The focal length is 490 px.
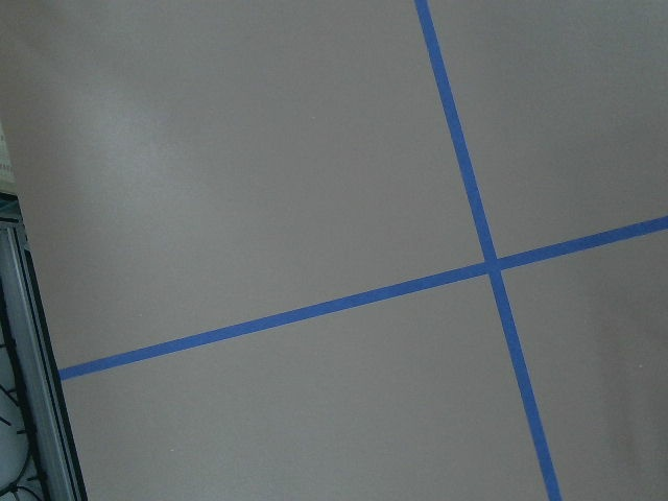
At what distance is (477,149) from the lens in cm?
40.3

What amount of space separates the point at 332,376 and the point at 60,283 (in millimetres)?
261

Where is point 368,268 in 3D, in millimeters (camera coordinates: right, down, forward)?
(29, 13, 410)

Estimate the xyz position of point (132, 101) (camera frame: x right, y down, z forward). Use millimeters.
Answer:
(-182, -137, 437)

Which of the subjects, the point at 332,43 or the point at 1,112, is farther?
the point at 1,112

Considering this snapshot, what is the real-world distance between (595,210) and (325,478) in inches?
12.38

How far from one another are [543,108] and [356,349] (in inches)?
9.91

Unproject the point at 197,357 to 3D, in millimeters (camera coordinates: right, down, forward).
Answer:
(-120, 91, 425)

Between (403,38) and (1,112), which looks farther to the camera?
(1,112)

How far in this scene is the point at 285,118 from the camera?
421 millimetres

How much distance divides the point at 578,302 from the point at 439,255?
0.12 metres

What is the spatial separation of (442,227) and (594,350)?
0.16 meters

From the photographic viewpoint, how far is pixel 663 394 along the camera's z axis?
382mm

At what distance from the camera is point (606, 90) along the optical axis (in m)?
0.39

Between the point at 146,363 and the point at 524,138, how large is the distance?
1.236 ft

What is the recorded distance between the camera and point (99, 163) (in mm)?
439

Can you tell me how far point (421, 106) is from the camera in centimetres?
40.8

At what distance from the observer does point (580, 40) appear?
1.296 ft

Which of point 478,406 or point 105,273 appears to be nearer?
point 478,406

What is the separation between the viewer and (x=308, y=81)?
0.42 m

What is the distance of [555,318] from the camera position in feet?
1.29
